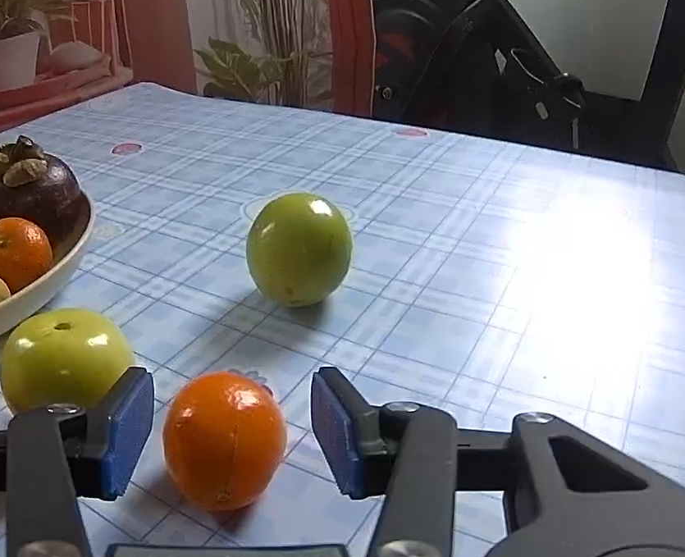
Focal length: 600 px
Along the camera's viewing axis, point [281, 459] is 19.5 centimeters out.
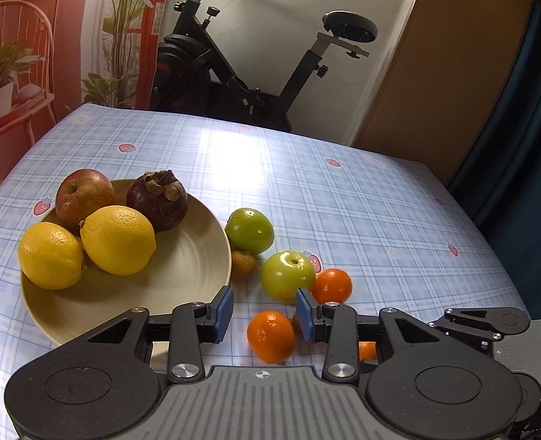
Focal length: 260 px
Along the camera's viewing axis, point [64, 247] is 15.7 centimeters out.
